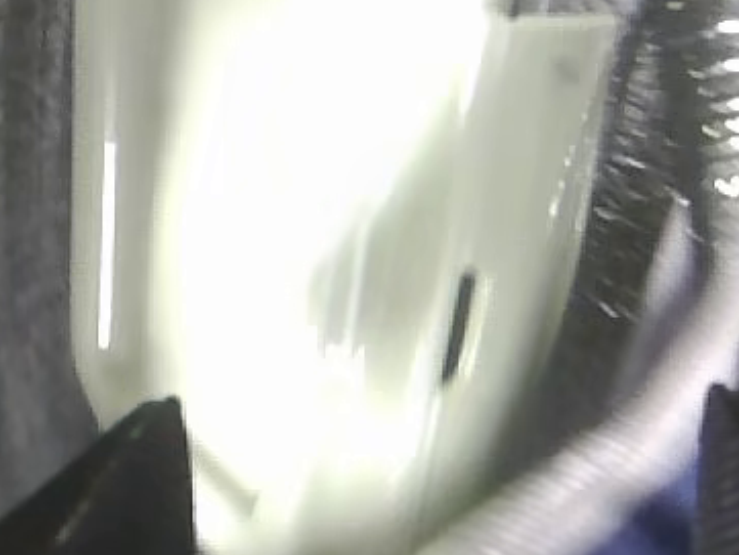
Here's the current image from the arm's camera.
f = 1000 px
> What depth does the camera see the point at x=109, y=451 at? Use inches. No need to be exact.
4 inches
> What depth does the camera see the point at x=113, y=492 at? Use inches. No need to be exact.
4 inches
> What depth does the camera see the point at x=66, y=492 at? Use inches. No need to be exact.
4 inches
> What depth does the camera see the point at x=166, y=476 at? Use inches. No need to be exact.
4 inches
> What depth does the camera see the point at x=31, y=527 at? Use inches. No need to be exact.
4 inches
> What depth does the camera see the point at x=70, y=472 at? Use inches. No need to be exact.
4 inches
